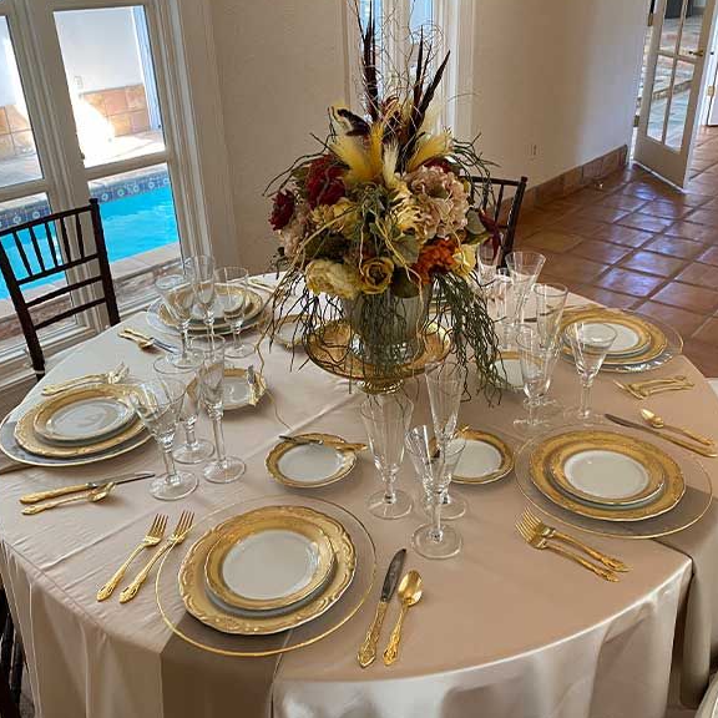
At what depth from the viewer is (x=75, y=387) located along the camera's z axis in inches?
60.4

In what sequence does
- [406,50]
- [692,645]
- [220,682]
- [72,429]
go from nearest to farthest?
[220,682]
[692,645]
[72,429]
[406,50]

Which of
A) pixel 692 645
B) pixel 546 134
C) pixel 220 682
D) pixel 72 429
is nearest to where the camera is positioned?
pixel 220 682

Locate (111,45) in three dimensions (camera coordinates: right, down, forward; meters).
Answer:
(-0.83, -1.05, 2.52)

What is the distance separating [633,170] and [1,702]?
509cm

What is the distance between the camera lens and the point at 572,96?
4.64 meters

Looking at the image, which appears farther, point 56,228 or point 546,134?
point 546,134

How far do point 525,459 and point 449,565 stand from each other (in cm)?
27

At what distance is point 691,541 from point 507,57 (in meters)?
3.51

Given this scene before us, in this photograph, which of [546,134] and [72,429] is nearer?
[72,429]

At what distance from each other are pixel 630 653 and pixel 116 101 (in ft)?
7.74

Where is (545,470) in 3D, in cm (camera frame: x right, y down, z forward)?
(30, 18, 122)

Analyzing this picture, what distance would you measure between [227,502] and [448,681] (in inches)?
18.5

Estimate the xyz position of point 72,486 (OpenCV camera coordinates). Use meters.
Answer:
(-0.48, 0.22, 1.26)

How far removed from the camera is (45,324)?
6.65 ft

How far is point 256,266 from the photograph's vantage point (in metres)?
3.15

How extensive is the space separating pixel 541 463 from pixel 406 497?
23cm

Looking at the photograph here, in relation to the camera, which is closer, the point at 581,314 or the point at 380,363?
the point at 380,363

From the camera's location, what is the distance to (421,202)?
3.94 ft

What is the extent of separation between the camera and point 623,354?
154cm

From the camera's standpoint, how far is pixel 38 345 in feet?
6.48

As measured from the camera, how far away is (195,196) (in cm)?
285

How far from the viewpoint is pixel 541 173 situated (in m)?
4.63
